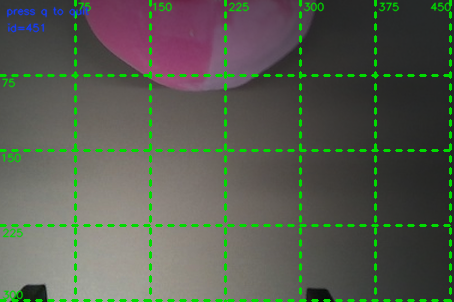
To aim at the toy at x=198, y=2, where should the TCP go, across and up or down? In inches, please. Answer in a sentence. I'd say 0.2in right and 5.2in up.
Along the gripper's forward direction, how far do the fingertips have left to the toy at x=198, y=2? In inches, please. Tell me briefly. About 4.8in.
